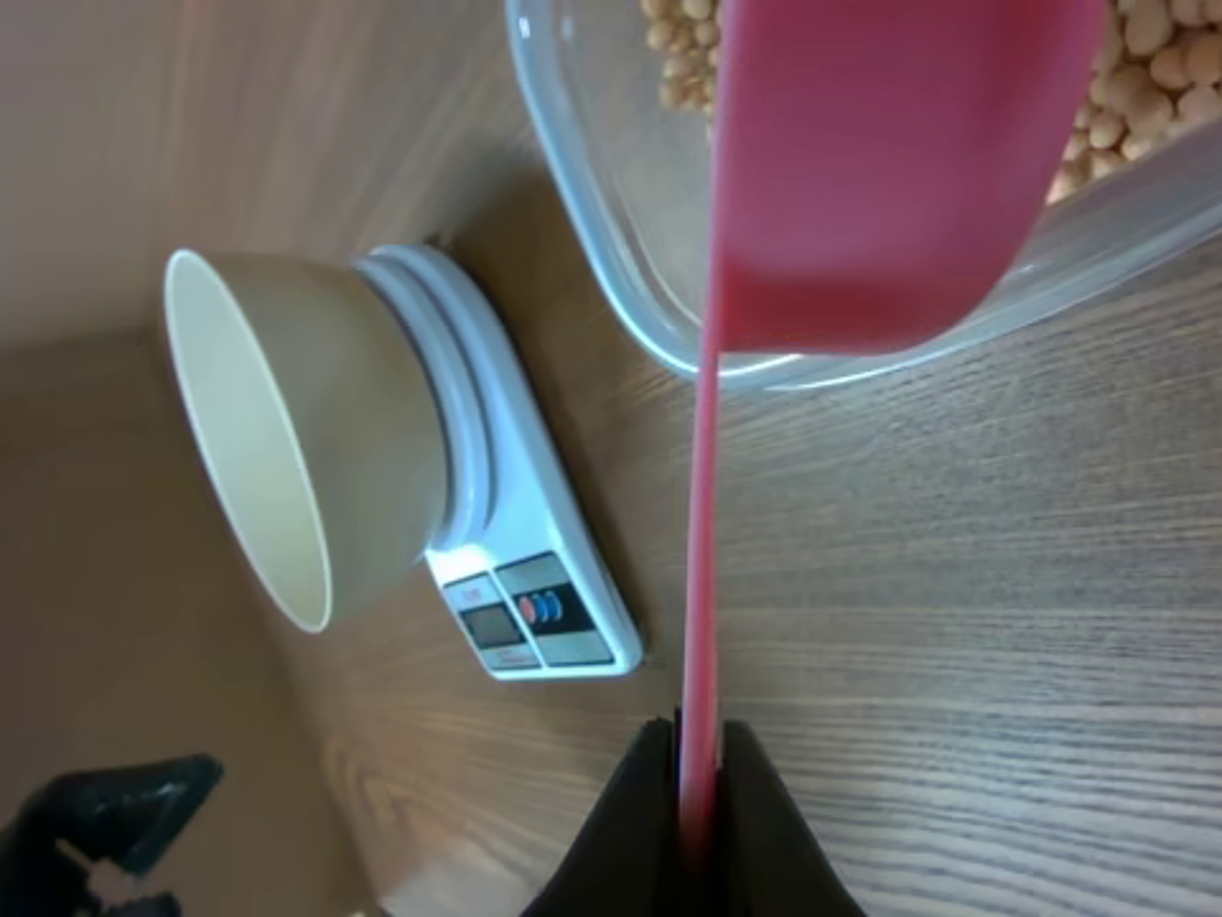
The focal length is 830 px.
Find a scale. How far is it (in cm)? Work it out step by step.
Location: (512, 559)
Endpoints: (380, 251), (565, 676)
Size in the image = √((565 - 380)² + (676 - 251)²) = 464 px
True size ≈ 20.8 cm
Distance from the camera = focal length × true size / size in the image = 830 × 20.8 / 464 = 37.2 cm
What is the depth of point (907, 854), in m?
0.27
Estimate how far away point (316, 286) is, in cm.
31.8
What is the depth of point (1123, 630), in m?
0.19
